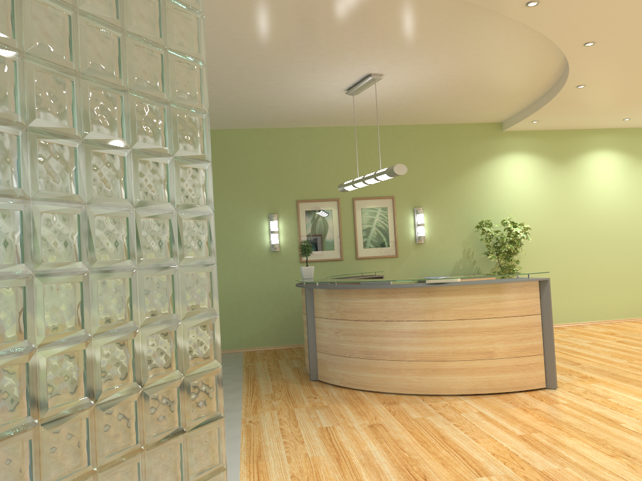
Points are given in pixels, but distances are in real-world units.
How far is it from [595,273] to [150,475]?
9.29 meters

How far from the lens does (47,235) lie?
5.07 ft

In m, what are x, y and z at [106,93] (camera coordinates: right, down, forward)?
(-0.69, -0.47, 1.79)

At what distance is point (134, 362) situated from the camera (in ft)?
5.96

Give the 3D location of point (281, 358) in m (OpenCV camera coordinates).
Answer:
(-0.56, 1.67, 7.87)

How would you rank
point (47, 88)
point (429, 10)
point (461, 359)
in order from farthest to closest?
point (461, 359), point (429, 10), point (47, 88)

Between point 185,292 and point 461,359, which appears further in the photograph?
point 461,359

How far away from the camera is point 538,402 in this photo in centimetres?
496

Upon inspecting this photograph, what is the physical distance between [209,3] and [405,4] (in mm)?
1633

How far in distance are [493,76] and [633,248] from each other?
4801 mm

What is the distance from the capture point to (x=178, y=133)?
2.06m

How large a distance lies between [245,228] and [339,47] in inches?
151

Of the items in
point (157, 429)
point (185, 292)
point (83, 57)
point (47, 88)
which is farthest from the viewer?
point (185, 292)

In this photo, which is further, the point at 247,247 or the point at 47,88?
the point at 247,247

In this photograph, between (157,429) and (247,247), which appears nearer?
(157,429)

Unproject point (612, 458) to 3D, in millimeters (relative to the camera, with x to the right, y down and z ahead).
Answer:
(1879, 1407, 3580)

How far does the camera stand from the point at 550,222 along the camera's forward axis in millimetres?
9422

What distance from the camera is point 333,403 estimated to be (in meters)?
5.31

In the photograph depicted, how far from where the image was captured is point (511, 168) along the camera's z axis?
936 centimetres

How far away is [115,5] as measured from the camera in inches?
72.7

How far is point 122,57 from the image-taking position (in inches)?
72.9

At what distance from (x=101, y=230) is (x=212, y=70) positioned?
4.71 m

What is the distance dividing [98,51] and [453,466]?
10.4ft
